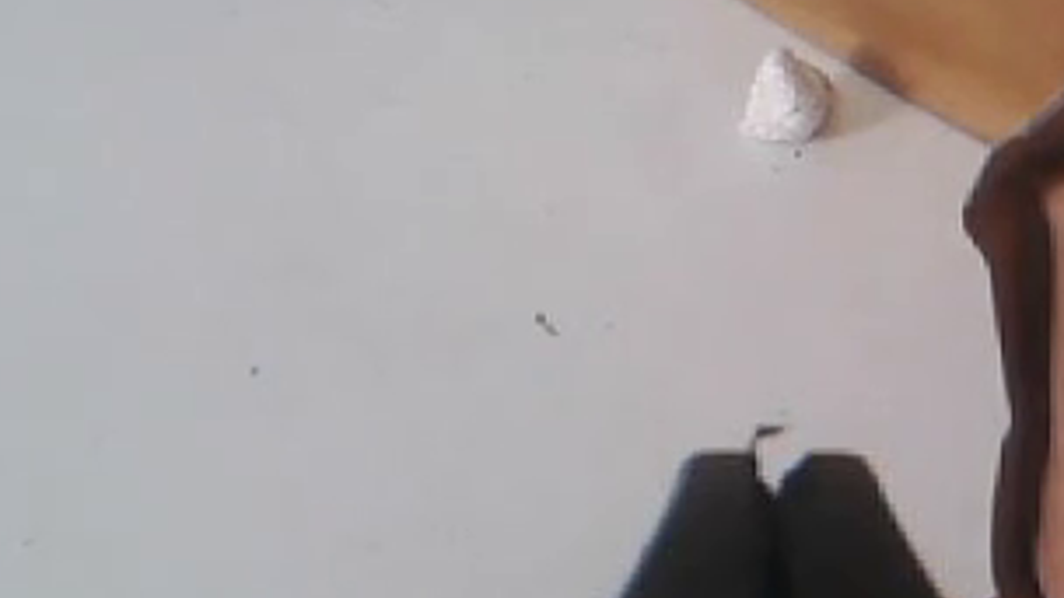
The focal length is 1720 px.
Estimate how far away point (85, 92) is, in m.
0.405
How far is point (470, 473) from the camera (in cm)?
30.4
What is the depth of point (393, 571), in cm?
29.1
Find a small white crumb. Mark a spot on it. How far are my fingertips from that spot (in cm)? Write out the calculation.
Where the fingertips would meet: at (772, 577), depth ≈ 12.0 cm
Small white crumb: at (785, 99), depth ≈ 35.0 cm
Ahead = object depth - fingertip depth = 35.0 - 12.0 = 23.0 cm
Right of the fingertips ≈ 0.6 cm
Down from the fingertips ≈ -3.6 cm
Straight-line distance = sqrt(ahead^2 + right^2 + down^2) = sqrt(23.0^2 + 0.6^2 + (-3.6)^2) = 23.3 cm
